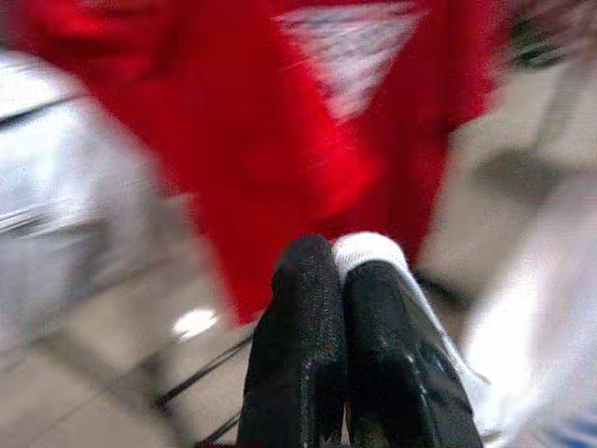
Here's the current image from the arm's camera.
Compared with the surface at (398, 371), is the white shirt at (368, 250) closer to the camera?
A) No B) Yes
A) No
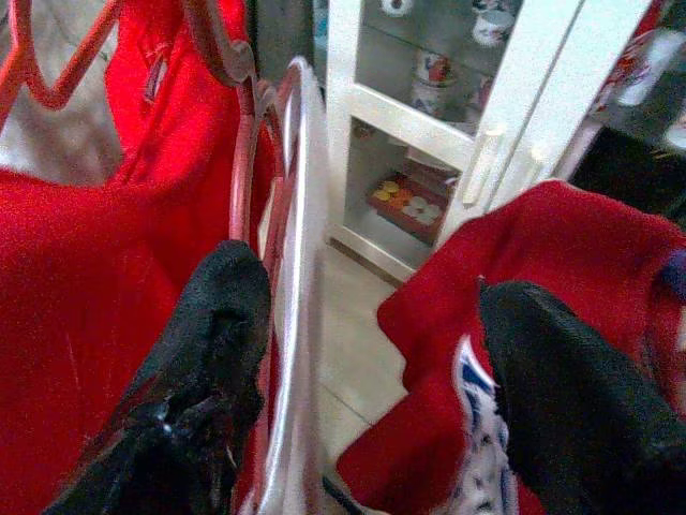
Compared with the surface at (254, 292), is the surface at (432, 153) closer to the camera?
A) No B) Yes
A) No
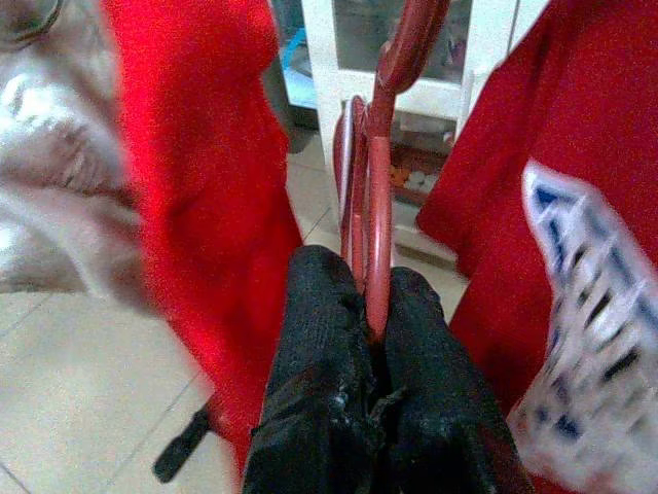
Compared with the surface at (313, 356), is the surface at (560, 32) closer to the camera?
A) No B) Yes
A) No
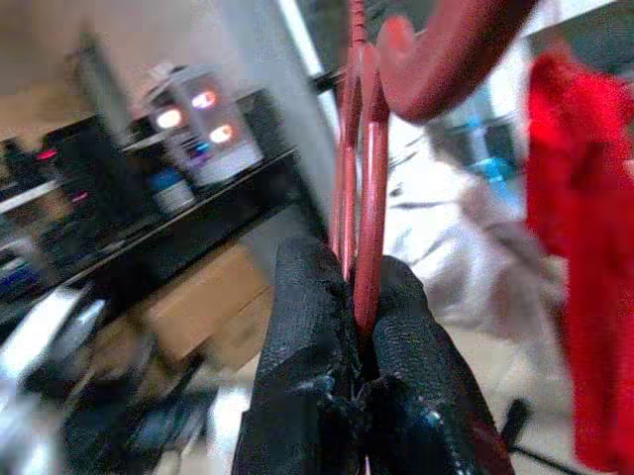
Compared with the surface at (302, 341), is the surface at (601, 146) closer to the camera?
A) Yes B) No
B) No
